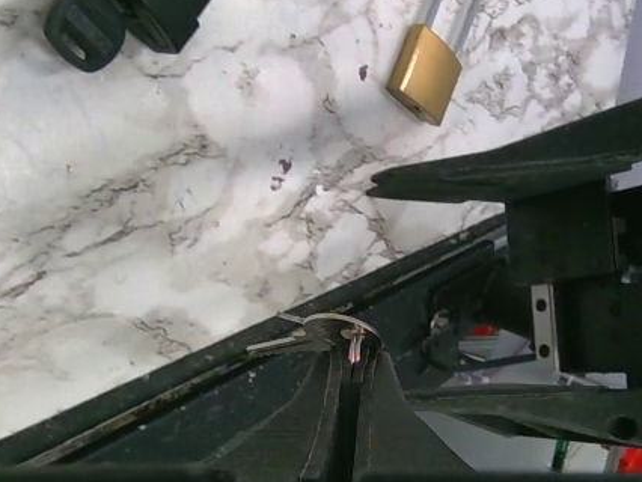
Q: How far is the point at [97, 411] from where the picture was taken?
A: 31 centimeters.
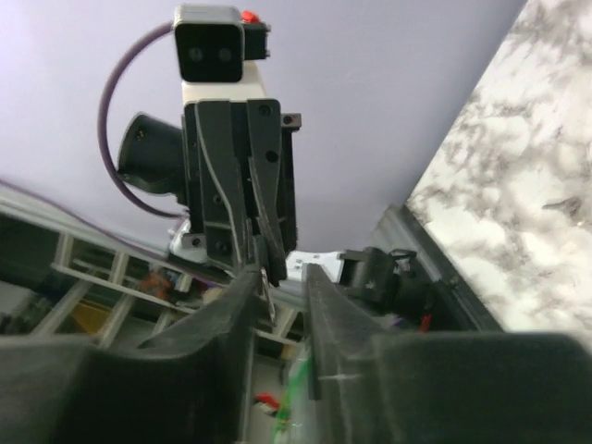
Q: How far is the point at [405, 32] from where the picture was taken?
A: 65 centimeters.
